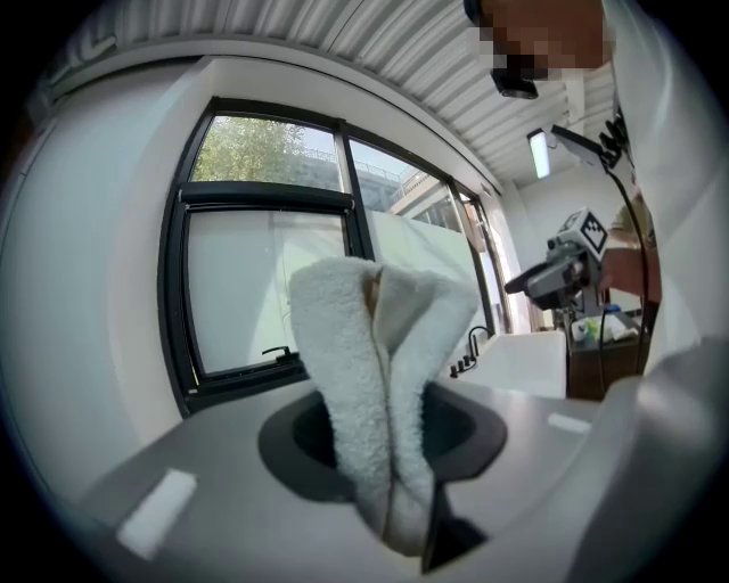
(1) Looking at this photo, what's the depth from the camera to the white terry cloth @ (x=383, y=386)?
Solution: 7.6 cm
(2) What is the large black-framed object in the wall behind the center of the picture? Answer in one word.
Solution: Window
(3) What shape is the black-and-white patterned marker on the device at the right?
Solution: Roughly square
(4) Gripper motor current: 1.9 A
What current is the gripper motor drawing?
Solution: The gripper motor is drawing 1.9 A.
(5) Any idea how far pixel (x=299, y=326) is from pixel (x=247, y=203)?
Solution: 76.5 cm
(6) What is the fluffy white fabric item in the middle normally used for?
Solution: It is normally used for drying or wiping things.
